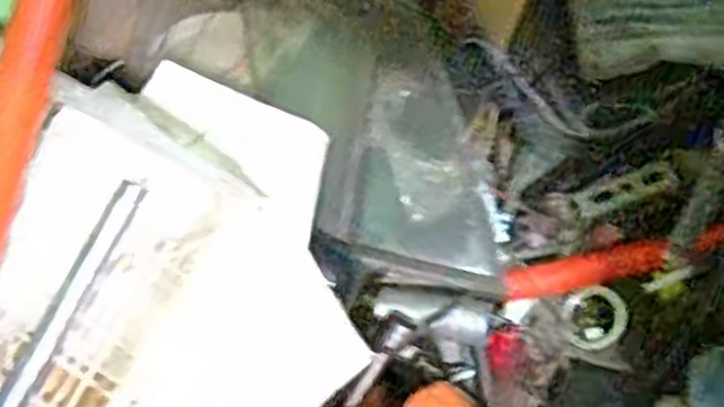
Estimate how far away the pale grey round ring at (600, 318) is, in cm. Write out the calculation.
Edge pixels: (596, 286), (596, 351)
True size ≈ 7.6 cm
Size in pixels = 351 − 286 = 65 px
Focal length ≈ 860 px
Depth = focal length × true size / size in pixels = 860 × 7.6 / 65 = 100.6 cm
